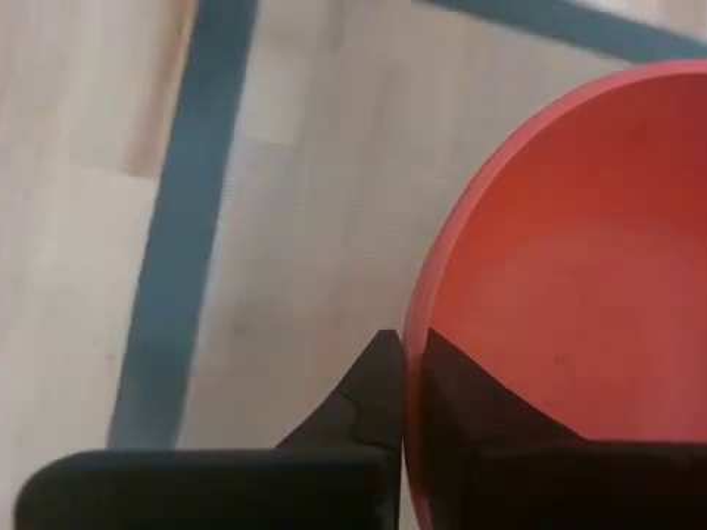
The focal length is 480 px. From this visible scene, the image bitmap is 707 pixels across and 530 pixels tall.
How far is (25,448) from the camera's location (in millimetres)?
168

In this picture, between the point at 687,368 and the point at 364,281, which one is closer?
the point at 687,368

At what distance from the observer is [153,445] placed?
177mm

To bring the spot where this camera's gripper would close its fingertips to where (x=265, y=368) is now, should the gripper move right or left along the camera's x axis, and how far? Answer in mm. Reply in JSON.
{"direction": "left", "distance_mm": 46}

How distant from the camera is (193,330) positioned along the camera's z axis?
0.605 feet

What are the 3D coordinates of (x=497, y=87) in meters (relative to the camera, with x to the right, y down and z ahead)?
(0.068, -0.084, 0.224)

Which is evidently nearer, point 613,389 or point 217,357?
point 613,389

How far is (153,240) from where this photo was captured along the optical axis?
186 millimetres

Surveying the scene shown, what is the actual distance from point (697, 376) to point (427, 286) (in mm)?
105

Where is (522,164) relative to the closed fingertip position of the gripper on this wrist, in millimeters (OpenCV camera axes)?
(31, -45, 11)

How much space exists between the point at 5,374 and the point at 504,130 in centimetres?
22.6

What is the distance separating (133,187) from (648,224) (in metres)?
0.181

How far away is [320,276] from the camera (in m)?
0.197

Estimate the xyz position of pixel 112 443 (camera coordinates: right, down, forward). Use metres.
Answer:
(-0.088, 0.065, 0.174)

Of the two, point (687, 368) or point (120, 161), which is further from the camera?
point (120, 161)

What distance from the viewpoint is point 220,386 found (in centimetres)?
18.4

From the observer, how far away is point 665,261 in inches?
5.64

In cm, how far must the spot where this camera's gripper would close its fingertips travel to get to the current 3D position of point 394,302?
9.3

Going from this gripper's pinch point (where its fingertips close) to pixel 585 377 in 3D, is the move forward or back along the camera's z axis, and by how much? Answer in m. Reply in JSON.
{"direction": "forward", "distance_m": 0.032}

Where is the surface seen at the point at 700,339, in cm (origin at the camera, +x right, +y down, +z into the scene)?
(10.7, 2.3, 14.4)

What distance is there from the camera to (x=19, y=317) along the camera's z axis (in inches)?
6.81

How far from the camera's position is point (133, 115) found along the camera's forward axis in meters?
0.190

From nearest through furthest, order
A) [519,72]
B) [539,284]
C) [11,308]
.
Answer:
[539,284] < [11,308] < [519,72]

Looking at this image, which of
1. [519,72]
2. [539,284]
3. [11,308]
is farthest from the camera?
[519,72]

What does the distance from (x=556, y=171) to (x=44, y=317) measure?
0.179 meters

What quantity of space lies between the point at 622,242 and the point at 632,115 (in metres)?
0.040

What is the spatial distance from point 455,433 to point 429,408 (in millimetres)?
15
